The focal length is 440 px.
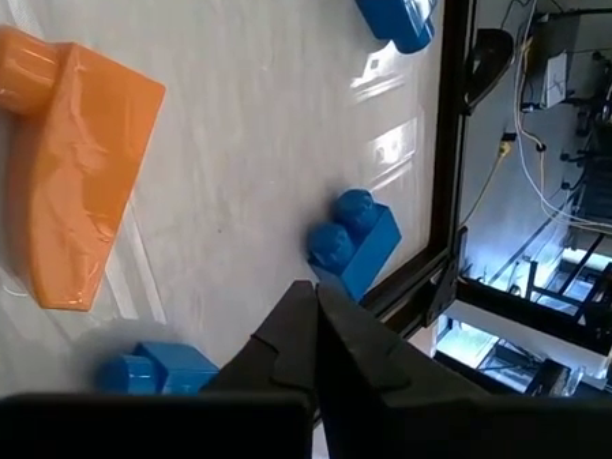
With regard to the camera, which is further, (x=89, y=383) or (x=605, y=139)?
(x=605, y=139)

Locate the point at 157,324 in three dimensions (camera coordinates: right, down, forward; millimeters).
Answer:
(-81, 52, 236)

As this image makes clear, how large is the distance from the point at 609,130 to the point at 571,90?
770 millimetres

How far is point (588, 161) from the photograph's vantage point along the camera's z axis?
3834mm

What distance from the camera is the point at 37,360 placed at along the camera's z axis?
0.191m

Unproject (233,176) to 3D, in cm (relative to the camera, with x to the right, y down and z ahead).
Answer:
(-4.1, -3.0, 24.7)

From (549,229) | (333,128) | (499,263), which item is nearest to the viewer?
(333,128)

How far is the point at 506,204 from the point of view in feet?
10.142

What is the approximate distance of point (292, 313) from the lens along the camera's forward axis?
83 mm

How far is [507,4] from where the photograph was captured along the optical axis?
2.323m

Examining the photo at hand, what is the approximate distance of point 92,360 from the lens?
0.212 metres

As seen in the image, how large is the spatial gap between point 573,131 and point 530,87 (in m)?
1.286

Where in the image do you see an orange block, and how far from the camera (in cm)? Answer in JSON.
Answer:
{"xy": [77, 166], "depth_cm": 15.2}

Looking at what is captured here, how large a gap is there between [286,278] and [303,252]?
0.021 m

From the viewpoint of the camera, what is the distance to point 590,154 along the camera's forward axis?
3.804 meters

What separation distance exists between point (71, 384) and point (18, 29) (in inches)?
6.27

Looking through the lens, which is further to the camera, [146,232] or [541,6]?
[541,6]

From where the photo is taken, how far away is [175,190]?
0.726 feet
